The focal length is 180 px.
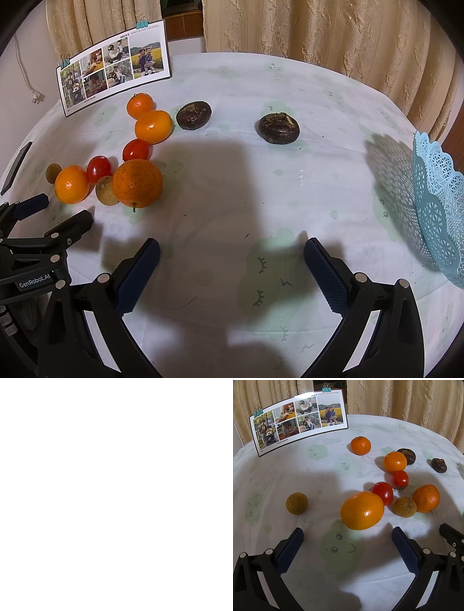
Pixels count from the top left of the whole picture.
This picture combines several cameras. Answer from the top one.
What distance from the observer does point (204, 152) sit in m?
0.17

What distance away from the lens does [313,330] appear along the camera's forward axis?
0.08 meters

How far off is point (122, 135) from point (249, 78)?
0.769 feet

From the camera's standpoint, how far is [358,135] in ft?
0.61

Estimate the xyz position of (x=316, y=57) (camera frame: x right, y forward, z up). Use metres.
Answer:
(0.335, 0.486, 0.516)

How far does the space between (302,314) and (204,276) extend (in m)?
0.07

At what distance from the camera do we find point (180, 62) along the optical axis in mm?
338

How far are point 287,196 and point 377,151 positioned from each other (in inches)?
6.43

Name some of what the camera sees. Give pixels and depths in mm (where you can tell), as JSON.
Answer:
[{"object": "dark chestnut", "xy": [279, 128], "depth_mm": 159}, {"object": "blue lace basket", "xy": [440, 200]}]

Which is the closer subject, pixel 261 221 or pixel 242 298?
pixel 242 298

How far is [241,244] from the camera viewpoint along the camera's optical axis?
115 mm

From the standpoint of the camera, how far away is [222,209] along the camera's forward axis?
130mm

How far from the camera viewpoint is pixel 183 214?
12.9 cm

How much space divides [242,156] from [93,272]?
166mm

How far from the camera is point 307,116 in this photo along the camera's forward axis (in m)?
0.20

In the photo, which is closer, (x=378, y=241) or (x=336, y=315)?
(x=336, y=315)

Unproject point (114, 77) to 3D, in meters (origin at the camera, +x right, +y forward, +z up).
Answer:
(-0.251, 0.269, 0.245)

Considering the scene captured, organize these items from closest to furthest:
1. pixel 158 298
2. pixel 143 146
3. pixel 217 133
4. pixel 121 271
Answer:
pixel 121 271
pixel 158 298
pixel 143 146
pixel 217 133
